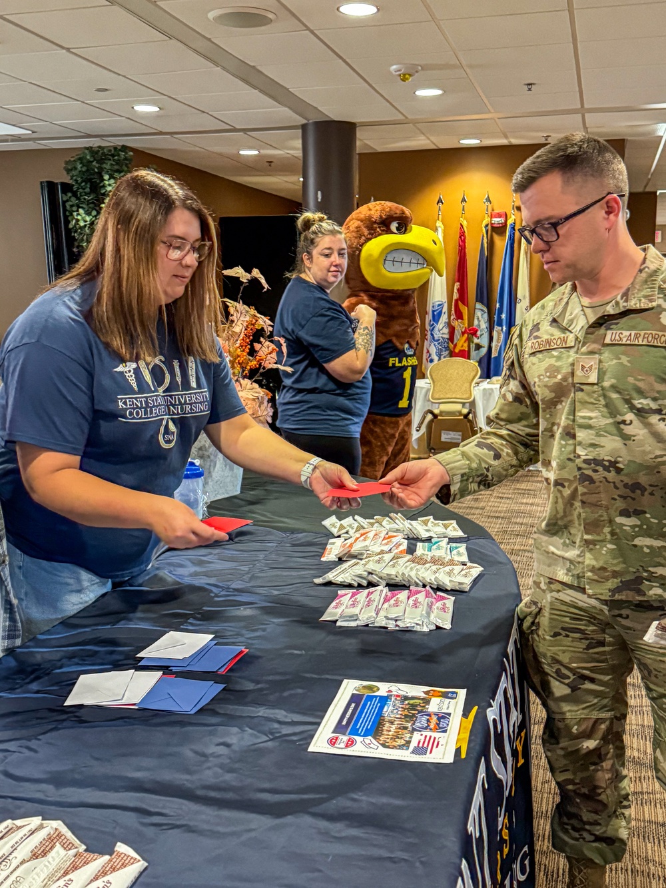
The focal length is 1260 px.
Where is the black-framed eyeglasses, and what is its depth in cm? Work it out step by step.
Position in the image: (553, 226)
Opposite edges: (524, 240), (623, 194)
Apparent size = √((623 - 524)² + (240 - 194)²) = 109 px
Real size ≈ 17.4 cm
Distance from the camera = focal length · real size / apparent size = 1260 · 17.4 / 109 = 201.1 cm
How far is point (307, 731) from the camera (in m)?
1.69
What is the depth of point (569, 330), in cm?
205.3
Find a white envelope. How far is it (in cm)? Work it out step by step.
Position in the image: (111, 688)
Opposite edges: (65, 701), (161, 676)
Apparent size = √((161 - 65)² + (701 - 676)²) = 99 px
Real size ≈ 14.0 cm
Distance from the camera = focal length · real size / apparent size = 1260 · 14.0 / 99 = 178.2 cm
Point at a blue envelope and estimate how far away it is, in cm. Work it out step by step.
Position in the image: (180, 695)
Opposite edges: (137, 703), (226, 687)
Apparent size = √((226 - 137)² + (703 - 687)²) = 90 px
Real size ≈ 12.7 cm
Distance from the camera = focal length · real size / apparent size = 1260 · 12.7 / 90 = 177.8 cm
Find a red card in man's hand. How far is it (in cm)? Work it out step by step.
Position in the image: (361, 491)
Opposite edges: (326, 493), (390, 487)
Apparent size = √((390 - 326)² + (493 - 487)²) = 64 px
Real size ≈ 11.2 cm
Distance from the camera = focal length · real size / apparent size = 1260 · 11.2 / 64 = 220.5 cm
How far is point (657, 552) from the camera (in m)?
1.97
